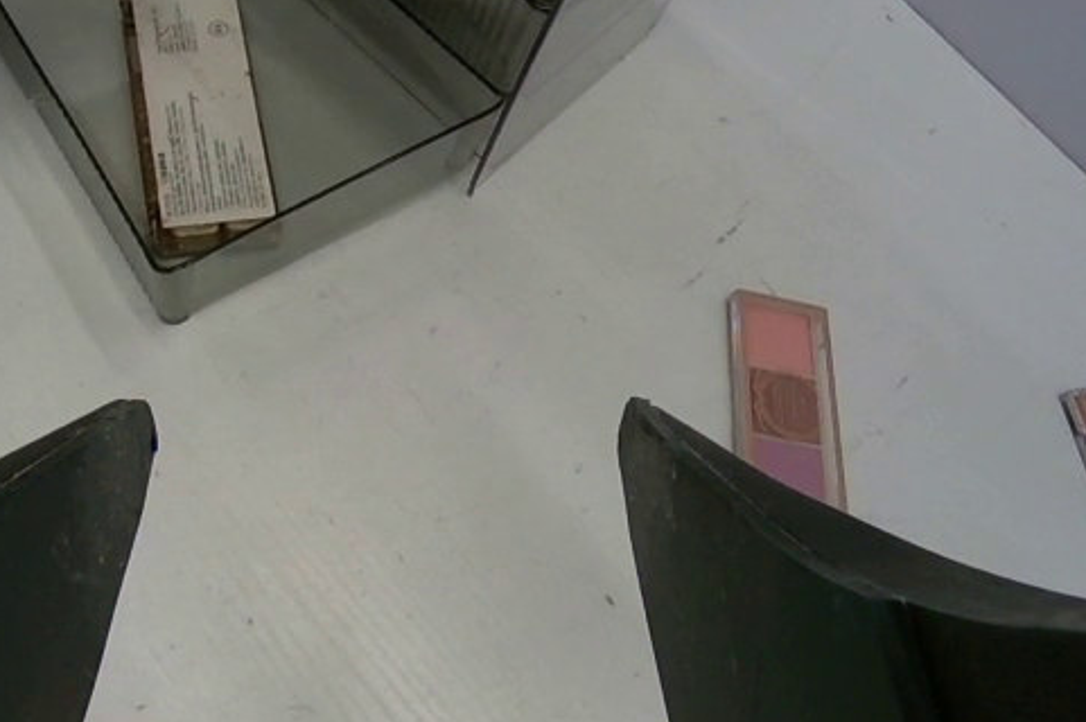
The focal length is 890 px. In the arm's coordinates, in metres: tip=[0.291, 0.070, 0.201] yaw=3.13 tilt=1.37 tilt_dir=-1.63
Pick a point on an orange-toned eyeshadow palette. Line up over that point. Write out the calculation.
Orange-toned eyeshadow palette: at (784, 393)
Spot straight below the gripper: (280, 613)
Gap right in the image: about 0.211 m
Gap up in the image: about 0.100 m
Image right, in the arm's axes = (cos(yaw), sin(yaw)) = (cos(3.13), sin(3.13)) = (-1.000, 0.012)
Image up, in the arm's axes = (-sin(yaw), cos(yaw)) = (-0.012, -1.000)
Move = gap right * image right + gap up * image up = 0.211 * (-1.000, 0.012) + 0.100 * (-0.012, -1.000) = (-0.212, -0.097) m
New position = tip + move = (0.291, 0.070) + (-0.212, -0.097) = (0.079, -0.027) m
Length of the move = sqrt((-0.212)^2 + (-0.097)^2) = 0.233 m
Lined up already (within 0.02 m)? 0.233 >= 0.02, so no
